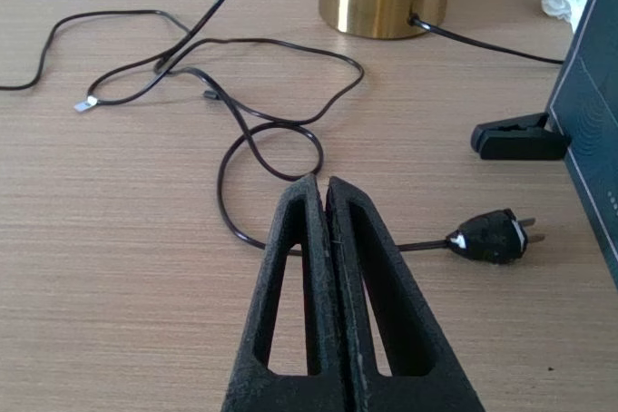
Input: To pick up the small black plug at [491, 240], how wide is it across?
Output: Approximately 31 millimeters.
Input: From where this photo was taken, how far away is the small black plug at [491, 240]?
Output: Approximately 337 millimeters.
